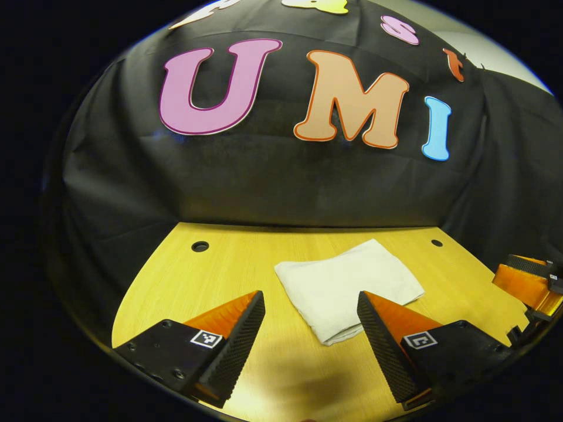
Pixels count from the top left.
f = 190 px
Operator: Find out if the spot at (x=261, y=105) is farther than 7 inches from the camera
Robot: Yes.
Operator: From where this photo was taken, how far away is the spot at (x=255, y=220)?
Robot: 21.3 inches.
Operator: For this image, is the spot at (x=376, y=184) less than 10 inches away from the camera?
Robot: No.
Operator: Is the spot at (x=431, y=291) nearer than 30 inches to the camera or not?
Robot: Yes.
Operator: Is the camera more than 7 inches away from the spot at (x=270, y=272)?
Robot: Yes.
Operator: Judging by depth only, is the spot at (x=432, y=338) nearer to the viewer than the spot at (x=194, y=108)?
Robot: Yes.
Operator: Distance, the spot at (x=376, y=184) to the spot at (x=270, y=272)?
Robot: 15.3 inches.
